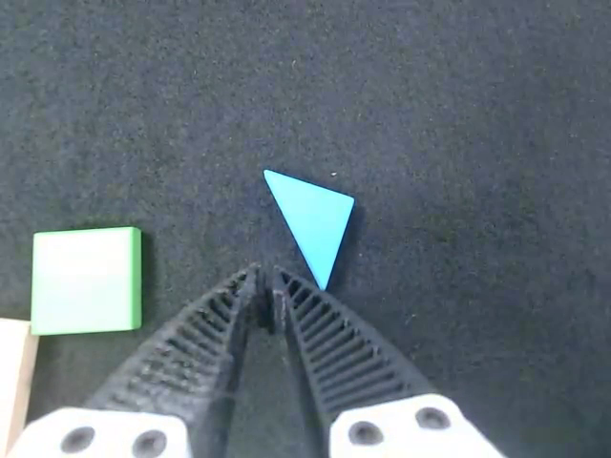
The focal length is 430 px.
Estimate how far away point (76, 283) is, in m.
0.15
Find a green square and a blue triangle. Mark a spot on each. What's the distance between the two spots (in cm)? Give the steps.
Green square: pixel (85, 281), depth ~ 15.1 cm
Blue triangle: pixel (309, 224), depth ~ 15.2 cm
Gap in the image plane ~ 8.0 cm
Depth gap = 15.2 - 15.1 = 0.1 cm
Total distance = sqrt(gap in the image plane**2 + depth gap**2) = sqrt(8.0**2 + 0.1**2) = 8.0 cm
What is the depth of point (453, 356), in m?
0.15
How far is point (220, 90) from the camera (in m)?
0.17
